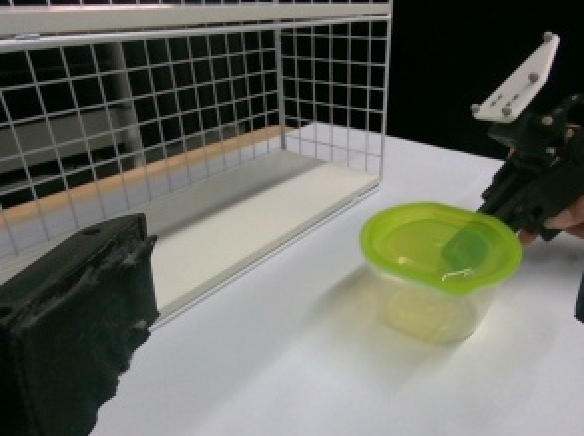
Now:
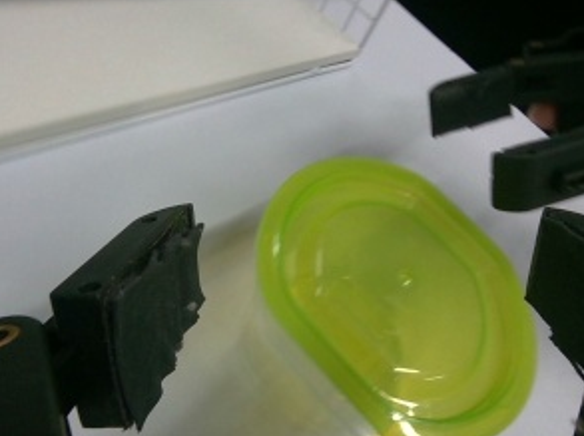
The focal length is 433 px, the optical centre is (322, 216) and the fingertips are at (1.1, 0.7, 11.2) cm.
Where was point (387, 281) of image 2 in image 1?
[427, 246]
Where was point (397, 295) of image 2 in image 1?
[435, 250]
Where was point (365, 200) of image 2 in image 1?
[407, 222]
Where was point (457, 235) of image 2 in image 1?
[460, 220]
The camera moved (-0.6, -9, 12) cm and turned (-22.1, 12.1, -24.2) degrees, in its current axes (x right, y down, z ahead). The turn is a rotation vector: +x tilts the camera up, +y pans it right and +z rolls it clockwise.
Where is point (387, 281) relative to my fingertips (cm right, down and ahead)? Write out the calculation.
Same point in image 1: (427, 246)
Lens distortion: small
Without the rotation = (427, 246) rotated by (22.1, -12.1, 24.2) degrees = (351, 103)
Disparity in y = 103 - 281 = -178 px
Pixels from centre = 103 - 216 = -113 px
Depth = (focal length · move down - pixels from centre · move ahead) / disparity = (433 · (-9) - (-113) · 12) / (-178) = (-3897 - (-1356)) / (-178) = -2541 / (-178) = 14.3 cm
Right of the camera = (x - centre x) · depth / focal length = (387 - 322) · 14.3 / 433 = 2.1 cm
Down from the camera = (y - centre y) · depth / focal length = (281 - 216) · 14.3 / 433 = 2.1 cm
From the fingertips = (right, down, depth) - fingertips = (2.1, 2.1, 14.3) - (1.1, 0.7, 11.2) = (1.0, 1.4, 3.1) cm
If I closed now, would that point be between the fingertips? no
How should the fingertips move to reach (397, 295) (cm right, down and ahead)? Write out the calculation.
Same point in image 1: (435, 250)
Lens distortion: small
Without the rotation = (435, 250) rotated by (22.1, -12.1, 24.2) degrees = (356, 110)
Disparity in y = 110 - 295 = -185 px
Pixels from centre = 110 - 216 = -106 px
Depth = (focal length · move down - pixels from centre · move ahead) / disparity = (433 · (-9) - (-106) · 12) / (-185) = (-3897 - (-1272)) / (-185) = -2625 / (-185) = 14.2 cm
Right of the camera = (x - centre x) · depth / focal length = (397 - 322) · 14.2 / 433 = 2.5 cm
Down from the camera = (y - centre y) · depth / focal length = (295 - 216) · 14.2 / 433 = 2.6 cm
From the fingertips = (right, down, depth) - fingertips = (2.5, 2.6, 14.2) - (1.1, 0.7, 11.2) = (1.4, 1.9, 3.0) cm
If I closed now, would that point be between the fingertips? no
